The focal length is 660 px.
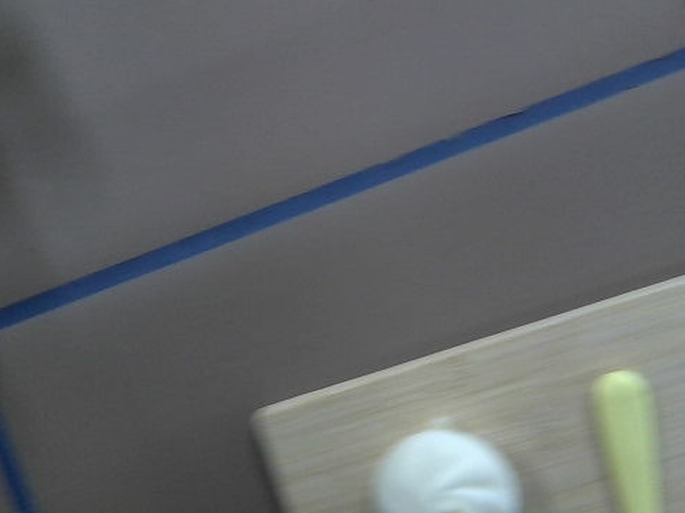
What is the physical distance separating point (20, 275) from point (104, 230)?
0.048 metres

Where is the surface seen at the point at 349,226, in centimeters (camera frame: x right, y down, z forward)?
(0.3, -1.5, 32.3)

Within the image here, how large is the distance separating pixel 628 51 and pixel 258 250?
0.668ft

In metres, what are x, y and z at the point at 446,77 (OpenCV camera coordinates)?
(0.051, -0.087, 0.325)

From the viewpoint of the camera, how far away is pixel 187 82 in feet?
1.088

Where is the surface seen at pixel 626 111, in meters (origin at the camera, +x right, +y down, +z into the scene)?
(0.136, -0.070, 0.319)

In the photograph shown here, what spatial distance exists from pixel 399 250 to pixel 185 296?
0.108m

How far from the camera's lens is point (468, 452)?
0.274 meters

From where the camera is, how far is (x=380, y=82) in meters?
0.326

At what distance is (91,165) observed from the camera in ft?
1.089

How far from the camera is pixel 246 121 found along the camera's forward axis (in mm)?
329

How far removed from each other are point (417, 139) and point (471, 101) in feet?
0.105

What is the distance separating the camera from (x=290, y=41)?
330 millimetres

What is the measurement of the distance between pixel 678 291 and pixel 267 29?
0.232 metres

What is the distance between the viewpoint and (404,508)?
268 mm

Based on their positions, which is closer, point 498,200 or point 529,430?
point 529,430

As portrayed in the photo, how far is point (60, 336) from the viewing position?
12.90 inches

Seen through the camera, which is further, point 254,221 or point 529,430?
point 254,221

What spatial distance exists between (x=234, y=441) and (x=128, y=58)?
0.198 metres

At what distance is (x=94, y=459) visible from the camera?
32.3 cm
